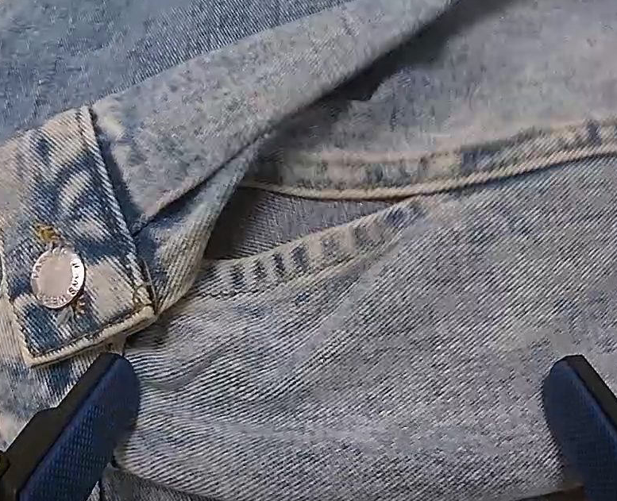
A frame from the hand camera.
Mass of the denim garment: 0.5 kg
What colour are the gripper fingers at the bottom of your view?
Dark blue and black

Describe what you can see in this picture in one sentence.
A faded denim garment with a buttoned cuff and stitched seams fills the view, with the two dark tips of a gripper at the lower corners.

Let me check the distance from the spot at (175, 473) to the buttoned cuff seen at (63, 251). (in cm)
5.8 cm

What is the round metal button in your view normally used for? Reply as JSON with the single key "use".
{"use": "fastening a garment closed"}

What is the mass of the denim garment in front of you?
0.5 kg

